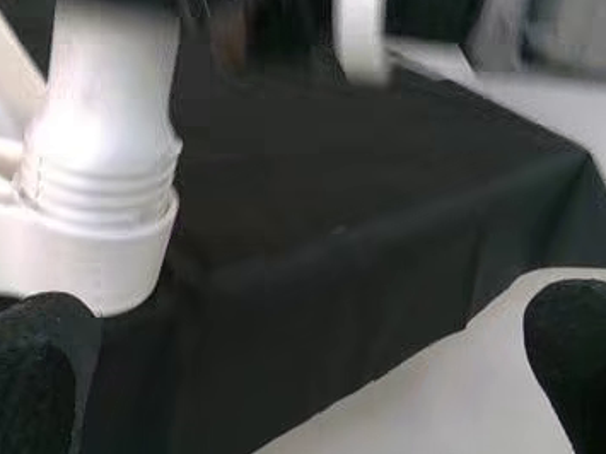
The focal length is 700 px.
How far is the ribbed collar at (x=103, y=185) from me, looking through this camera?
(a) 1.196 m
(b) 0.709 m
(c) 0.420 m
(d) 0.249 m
d

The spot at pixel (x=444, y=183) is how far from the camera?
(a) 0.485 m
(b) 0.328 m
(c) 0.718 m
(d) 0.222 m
a

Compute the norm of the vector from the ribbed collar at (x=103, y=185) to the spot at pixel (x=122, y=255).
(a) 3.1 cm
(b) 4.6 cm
a

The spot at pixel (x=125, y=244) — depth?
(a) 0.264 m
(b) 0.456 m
a

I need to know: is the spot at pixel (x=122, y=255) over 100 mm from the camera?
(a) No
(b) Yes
b

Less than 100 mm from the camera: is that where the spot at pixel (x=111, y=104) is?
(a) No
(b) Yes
a

